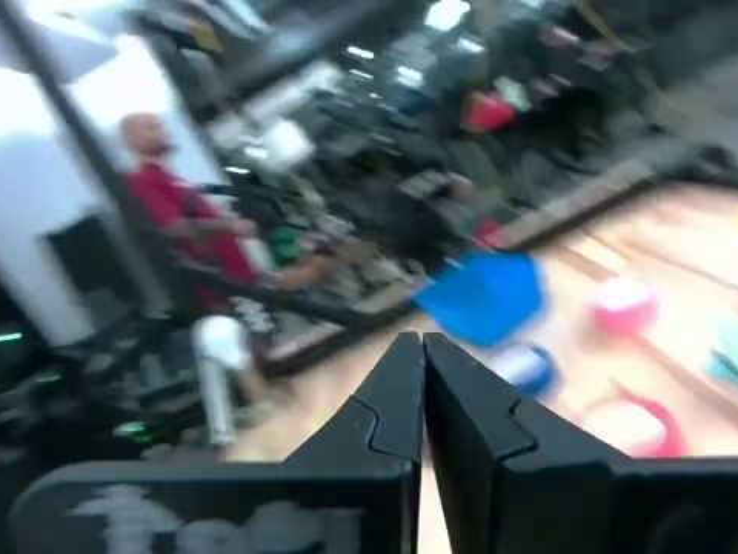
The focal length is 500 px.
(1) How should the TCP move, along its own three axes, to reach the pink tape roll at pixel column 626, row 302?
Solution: 21.2cm right, 13.0cm down, 32.5cm forward
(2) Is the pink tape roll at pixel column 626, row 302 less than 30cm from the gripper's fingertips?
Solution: Nope
